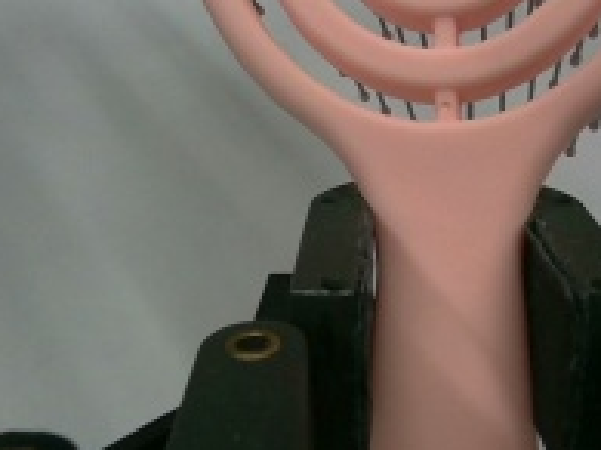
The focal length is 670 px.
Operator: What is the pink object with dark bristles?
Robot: A pink hairbrush
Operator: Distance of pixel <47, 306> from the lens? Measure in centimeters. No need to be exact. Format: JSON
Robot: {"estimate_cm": 21}
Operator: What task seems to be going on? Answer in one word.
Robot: Grasping
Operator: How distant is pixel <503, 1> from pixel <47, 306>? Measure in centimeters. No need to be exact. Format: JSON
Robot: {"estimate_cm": 17}
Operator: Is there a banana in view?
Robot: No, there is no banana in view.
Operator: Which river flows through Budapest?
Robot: The Danube flows through Budapest.
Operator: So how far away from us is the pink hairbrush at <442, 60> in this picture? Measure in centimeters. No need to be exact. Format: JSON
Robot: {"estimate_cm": 9}
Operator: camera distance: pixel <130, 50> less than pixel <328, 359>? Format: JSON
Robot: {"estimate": false}
